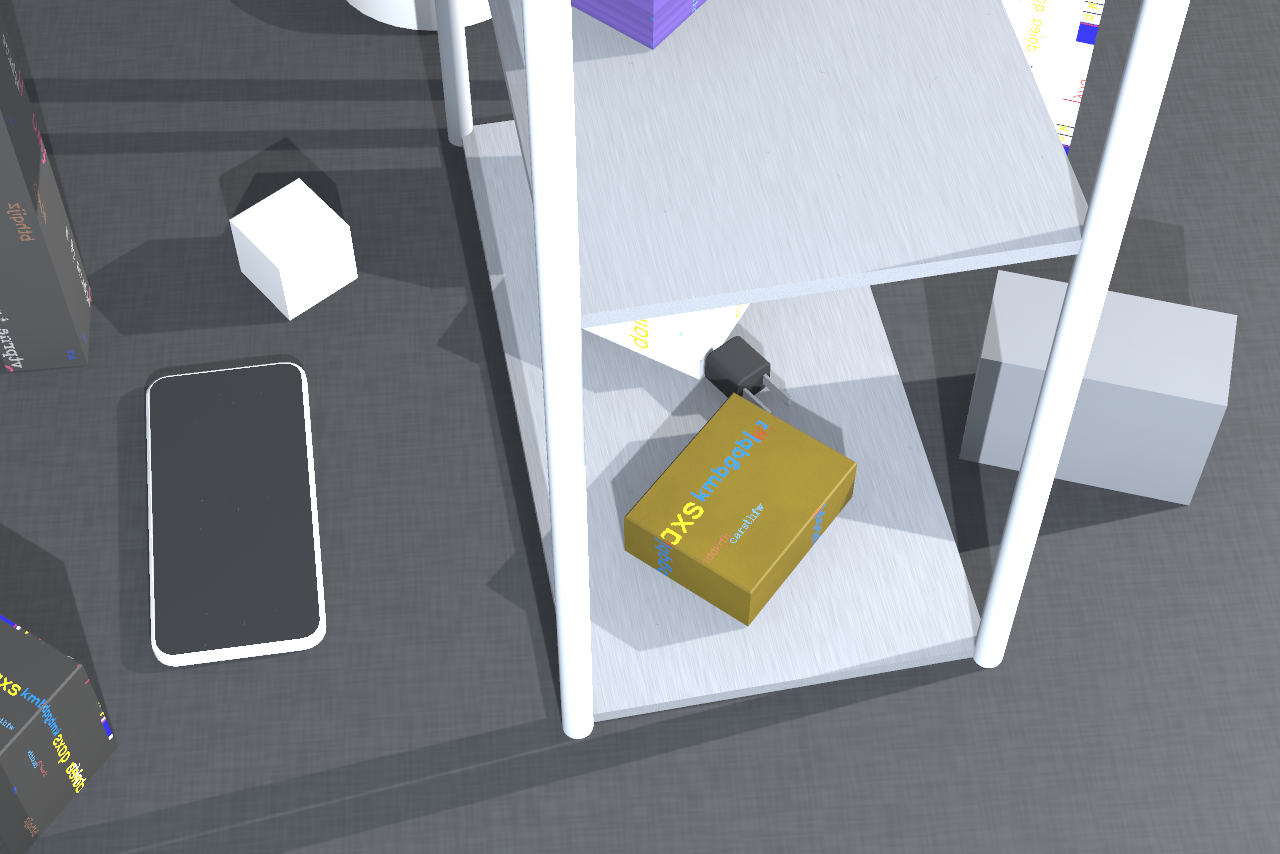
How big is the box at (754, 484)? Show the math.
Physical size ≈ 8.9 cm
Edges: (677, 582), (799, 430)
Size in pixels = sqrt((799 - 677)^2 + (582 - 430)^2) = 195 px
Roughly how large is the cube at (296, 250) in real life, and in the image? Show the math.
Physical size ≈ 5.6 cm
Edges: (264, 199), (325, 297)
Size in pixels = sqrt((325 - 264)^2 + (297 - 199)^2) = 115 px
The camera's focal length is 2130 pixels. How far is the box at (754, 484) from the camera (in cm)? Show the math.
Depth = focal length * physical size / size in pixels = 2130 * 8.9 / 195 = 97.2 cm
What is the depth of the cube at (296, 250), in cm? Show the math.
Depth = focal length * physical size / size in pixels = 2130 * 5.6 / 115 = 103.7 cm
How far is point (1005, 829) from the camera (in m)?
0.882
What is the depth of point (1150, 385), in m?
0.920
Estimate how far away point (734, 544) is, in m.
0.921
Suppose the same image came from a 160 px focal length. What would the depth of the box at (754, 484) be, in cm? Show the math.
Depth = focal length * physical size / size in pixels = 160 * 8.9 / 195 = 7.3 cm
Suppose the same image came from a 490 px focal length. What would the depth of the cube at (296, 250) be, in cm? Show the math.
Depth = focal length * physical size / size in pixels = 490 * 5.6 / 115 = 23.9 cm
